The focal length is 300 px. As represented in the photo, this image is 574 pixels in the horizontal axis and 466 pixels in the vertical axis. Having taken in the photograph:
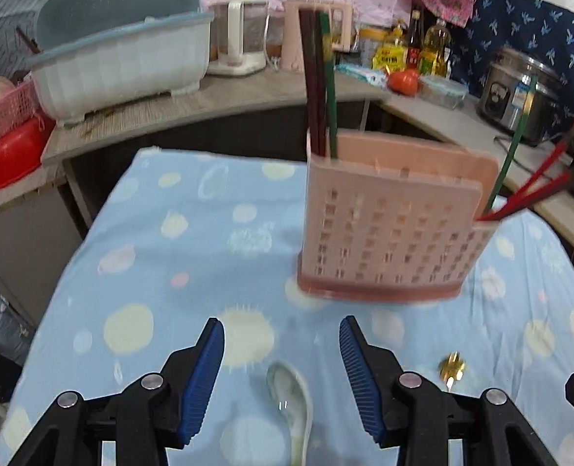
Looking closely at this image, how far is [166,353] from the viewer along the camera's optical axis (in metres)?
0.238

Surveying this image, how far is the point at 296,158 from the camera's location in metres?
1.117

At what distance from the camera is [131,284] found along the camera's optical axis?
284 mm

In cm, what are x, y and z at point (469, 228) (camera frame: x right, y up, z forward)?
(15.8, 0.6, 22.8)

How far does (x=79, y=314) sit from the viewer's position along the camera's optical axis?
0.251 metres

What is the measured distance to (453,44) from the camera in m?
0.982

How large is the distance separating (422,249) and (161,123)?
1.540ft

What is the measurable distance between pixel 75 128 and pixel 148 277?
429mm

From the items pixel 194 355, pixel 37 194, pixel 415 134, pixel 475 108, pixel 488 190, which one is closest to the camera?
pixel 194 355

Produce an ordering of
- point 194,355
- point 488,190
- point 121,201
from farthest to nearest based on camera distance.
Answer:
point 121,201, point 488,190, point 194,355

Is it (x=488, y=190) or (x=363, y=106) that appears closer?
(x=488, y=190)

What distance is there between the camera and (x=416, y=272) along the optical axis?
0.881 ft

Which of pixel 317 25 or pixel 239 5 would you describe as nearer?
pixel 317 25

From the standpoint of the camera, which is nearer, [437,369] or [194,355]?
[194,355]

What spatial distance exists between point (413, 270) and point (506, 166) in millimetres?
141

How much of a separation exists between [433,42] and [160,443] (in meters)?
1.194

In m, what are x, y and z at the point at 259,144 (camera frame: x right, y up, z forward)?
(-0.099, 0.318, 1.051)

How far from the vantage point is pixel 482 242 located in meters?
0.243

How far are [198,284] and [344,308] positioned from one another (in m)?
0.149

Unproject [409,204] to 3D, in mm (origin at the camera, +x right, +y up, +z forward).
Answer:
(93, 22, 216)

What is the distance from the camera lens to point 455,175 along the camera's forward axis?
26.1 cm

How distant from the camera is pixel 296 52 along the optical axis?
75.1 centimetres

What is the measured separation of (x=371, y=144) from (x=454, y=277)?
0.529 feet
